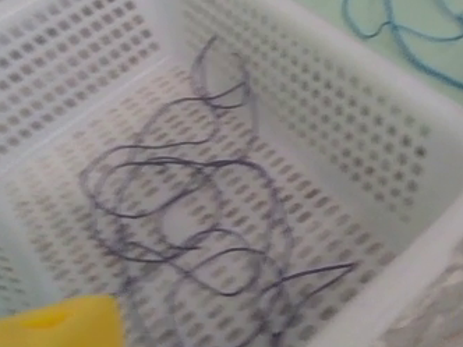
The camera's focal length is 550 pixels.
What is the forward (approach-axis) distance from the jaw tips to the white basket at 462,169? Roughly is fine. About 15cm.
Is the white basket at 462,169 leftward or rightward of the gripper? Right for the white basket at 462,169.
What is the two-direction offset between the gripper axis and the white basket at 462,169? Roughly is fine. The gripper should go 8cm to the right and 6cm down.
